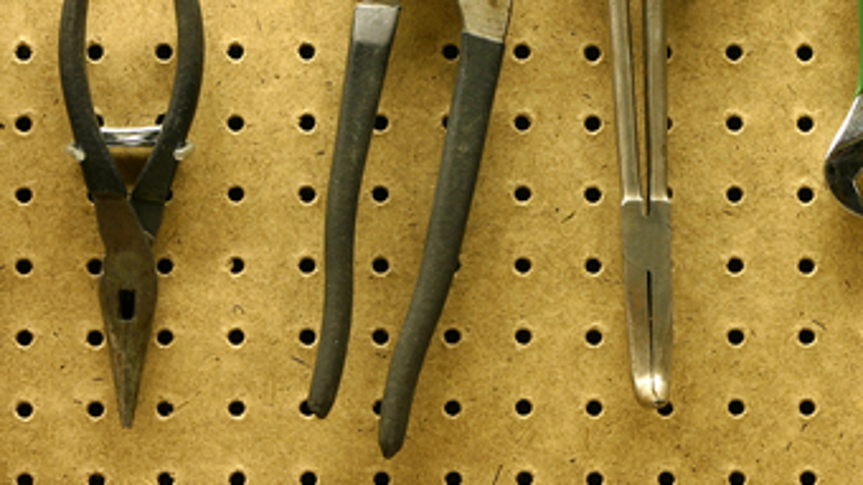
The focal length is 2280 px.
Measure how far the black plastic grip at (445, 227) and the spot at (541, 425) are from each other. I need it in centimeters. 8.7 cm
Would you say the spot at (135, 206) sits under 62 cm away from the camera? True or false? false
distance camera the black plastic grip at (445, 227)
I need it in centimeters. 78.5 cm
Please report the distance between the lens and the spot at (541, 425). I need it in centimeters. 82.7 cm
Depth reading at the spot at (29, 140)? I need it in centimeters. 83.6 cm
Tell me the distance from the viewpoint to the spot at (803, 90). I need it in centimeters. 83.5 cm
